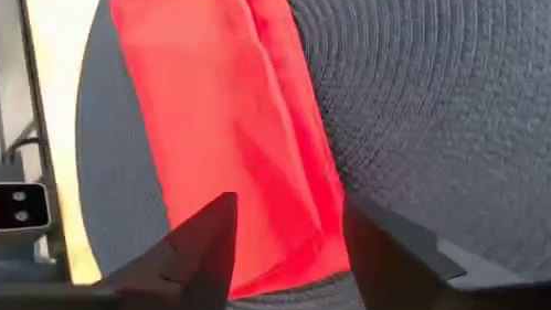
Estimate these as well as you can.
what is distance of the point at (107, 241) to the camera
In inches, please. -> 10.7 in
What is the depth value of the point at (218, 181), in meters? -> 0.203 m
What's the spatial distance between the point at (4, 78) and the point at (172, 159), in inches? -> 103.1 in
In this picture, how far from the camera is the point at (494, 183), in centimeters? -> 14.3 cm
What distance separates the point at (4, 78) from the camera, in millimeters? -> 2202 mm
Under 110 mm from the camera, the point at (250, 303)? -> no
